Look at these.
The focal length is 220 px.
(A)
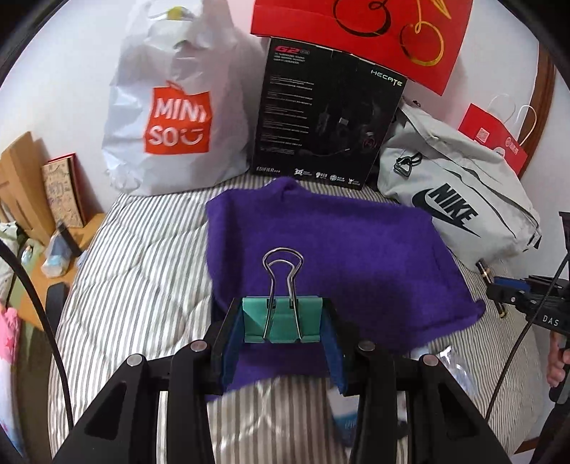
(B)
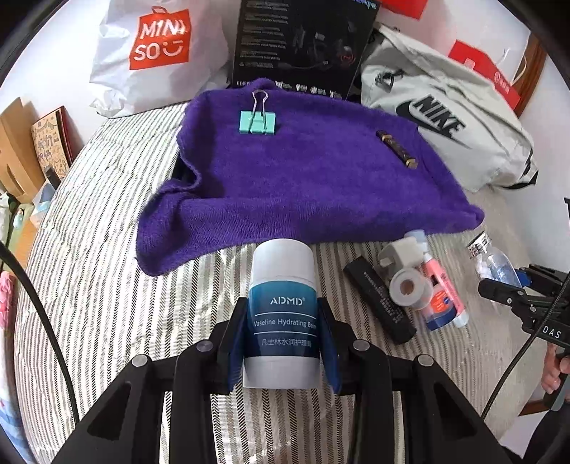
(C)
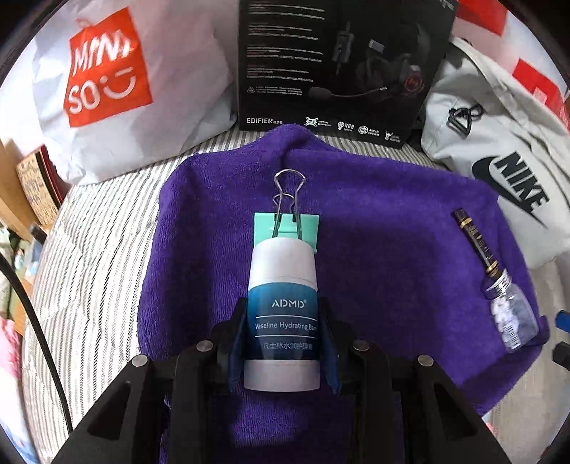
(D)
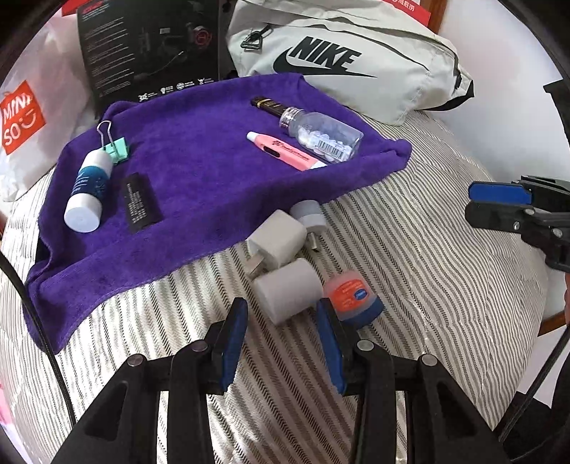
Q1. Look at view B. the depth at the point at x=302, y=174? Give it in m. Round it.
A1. 0.21m

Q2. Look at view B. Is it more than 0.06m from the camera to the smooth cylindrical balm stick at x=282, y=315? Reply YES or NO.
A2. YES

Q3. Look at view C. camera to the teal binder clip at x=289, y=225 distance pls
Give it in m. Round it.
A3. 0.14m

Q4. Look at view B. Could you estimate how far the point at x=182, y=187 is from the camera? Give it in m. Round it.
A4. 0.14m

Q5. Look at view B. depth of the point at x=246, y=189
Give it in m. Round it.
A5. 0.19m

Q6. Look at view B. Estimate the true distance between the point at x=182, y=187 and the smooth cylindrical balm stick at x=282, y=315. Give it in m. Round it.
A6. 0.11m

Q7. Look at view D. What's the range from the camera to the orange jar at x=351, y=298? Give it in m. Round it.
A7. 0.12m

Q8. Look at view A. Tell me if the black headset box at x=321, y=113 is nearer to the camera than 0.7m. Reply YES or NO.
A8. YES

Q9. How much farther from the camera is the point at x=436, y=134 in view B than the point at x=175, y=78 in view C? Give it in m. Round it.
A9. 0.16m

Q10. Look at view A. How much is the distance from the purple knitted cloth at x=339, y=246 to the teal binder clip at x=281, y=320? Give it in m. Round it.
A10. 0.20m

